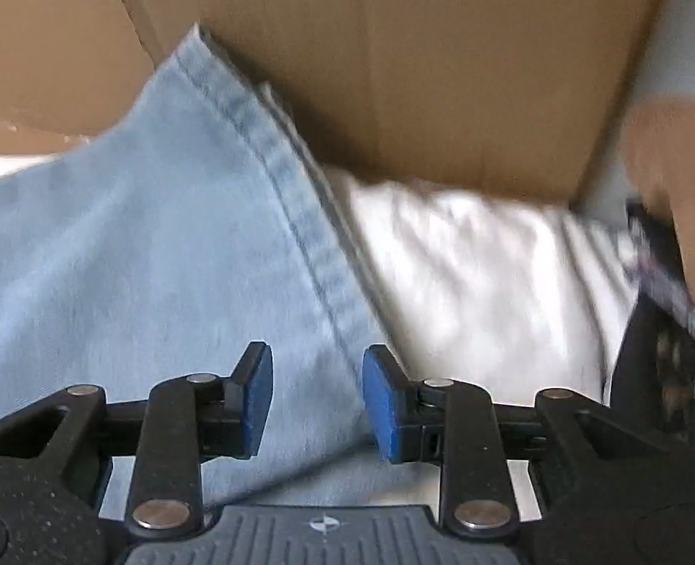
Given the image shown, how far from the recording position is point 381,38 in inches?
7.47

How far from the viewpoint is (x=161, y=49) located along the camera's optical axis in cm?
22.5

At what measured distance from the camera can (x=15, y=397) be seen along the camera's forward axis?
0.602ft

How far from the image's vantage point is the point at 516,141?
0.712 ft

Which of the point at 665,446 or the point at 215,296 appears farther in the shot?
the point at 215,296

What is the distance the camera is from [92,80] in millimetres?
255

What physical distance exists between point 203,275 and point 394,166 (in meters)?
0.104

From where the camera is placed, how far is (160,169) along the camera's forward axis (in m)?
0.231

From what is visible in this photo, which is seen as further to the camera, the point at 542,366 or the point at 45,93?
the point at 45,93

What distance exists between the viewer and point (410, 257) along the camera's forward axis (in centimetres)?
20.8

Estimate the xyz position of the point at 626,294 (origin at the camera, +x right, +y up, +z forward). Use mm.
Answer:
(113, -7, 202)

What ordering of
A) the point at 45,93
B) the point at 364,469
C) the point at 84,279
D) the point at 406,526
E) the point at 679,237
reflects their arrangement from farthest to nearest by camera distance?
1. the point at 45,93
2. the point at 84,279
3. the point at 364,469
4. the point at 679,237
5. the point at 406,526

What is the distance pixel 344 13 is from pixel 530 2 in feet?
0.224

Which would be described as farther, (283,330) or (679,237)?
(283,330)

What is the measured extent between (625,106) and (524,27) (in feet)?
0.189

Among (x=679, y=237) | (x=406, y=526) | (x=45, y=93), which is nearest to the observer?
(x=406, y=526)

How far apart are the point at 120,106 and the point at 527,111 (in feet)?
0.677

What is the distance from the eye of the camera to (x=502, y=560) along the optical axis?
1.89 inches

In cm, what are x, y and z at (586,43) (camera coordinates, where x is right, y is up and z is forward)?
(8.5, 8.2, 16.6)

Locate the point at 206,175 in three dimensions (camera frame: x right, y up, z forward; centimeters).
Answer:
(-5.9, 4.4, 22.1)

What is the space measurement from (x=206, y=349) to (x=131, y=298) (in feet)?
0.134

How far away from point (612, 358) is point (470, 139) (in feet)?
0.354

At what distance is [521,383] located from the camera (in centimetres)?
18.2
